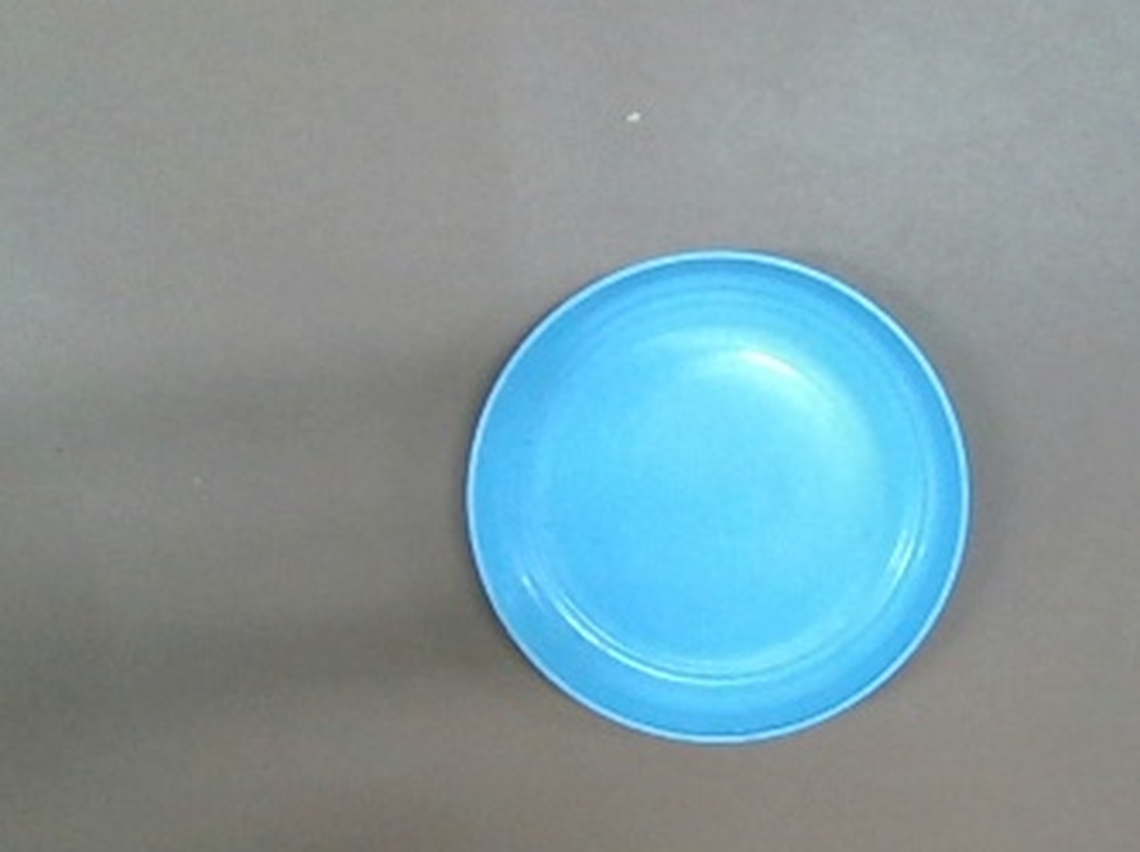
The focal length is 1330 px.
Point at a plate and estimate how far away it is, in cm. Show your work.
Location: (717, 460)
Edge pixels: (467, 497), (967, 497)
Apparent size = 967 - 467 = 500 px
Actual size ≈ 19.8 cm
Distance = focal length × actual size / apparent size = 1330 × 19.8 / 500 = 52.7 cm
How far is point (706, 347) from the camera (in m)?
0.526
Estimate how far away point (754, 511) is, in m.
0.538
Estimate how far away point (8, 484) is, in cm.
54.7
